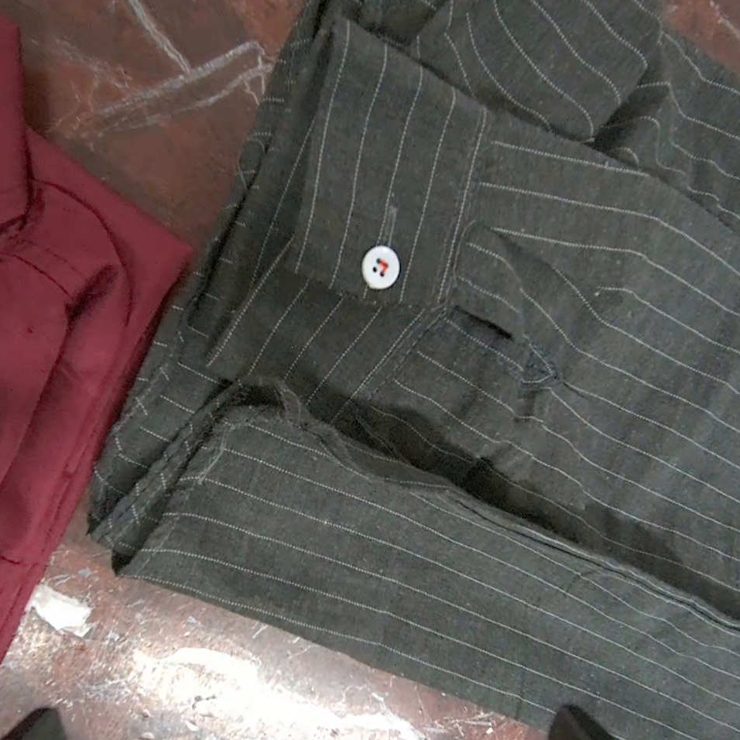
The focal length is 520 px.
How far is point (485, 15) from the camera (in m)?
0.160
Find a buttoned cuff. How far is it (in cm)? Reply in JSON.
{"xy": [395, 128], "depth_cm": 14.9}
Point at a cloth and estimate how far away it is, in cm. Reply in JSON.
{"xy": [648, 471], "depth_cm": 20.6}
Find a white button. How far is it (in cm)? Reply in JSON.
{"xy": [380, 264], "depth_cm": 15.7}
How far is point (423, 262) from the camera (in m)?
0.159
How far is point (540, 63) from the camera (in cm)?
16.7
